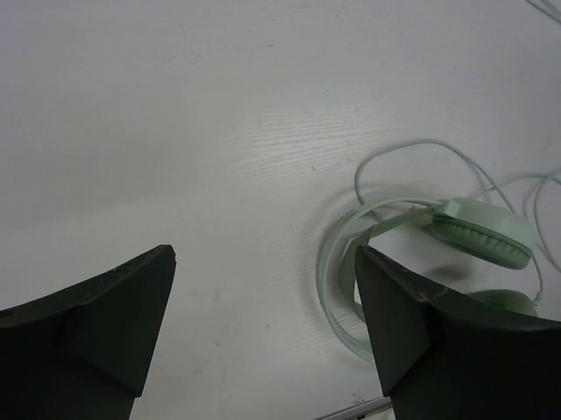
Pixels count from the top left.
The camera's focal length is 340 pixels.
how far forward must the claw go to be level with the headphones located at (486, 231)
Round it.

About 11 centimetres along the axis.

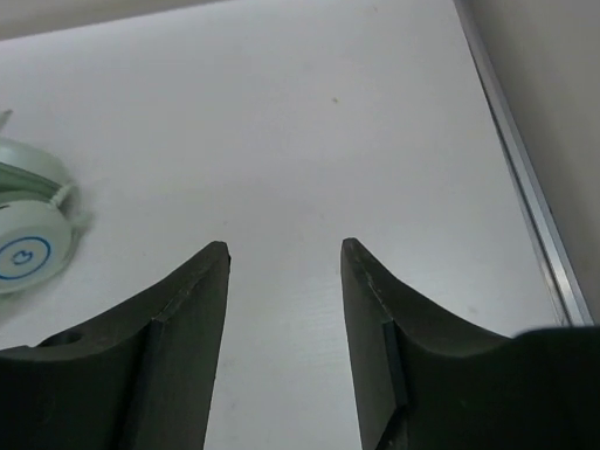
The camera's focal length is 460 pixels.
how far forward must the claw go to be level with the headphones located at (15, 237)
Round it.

About 15 centimetres along the axis.

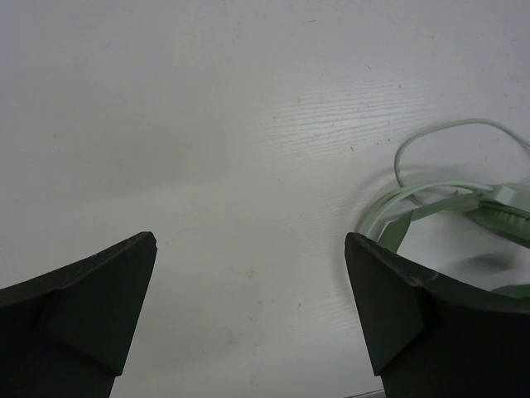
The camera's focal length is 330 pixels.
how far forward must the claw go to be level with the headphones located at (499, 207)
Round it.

About 11 centimetres along the axis.

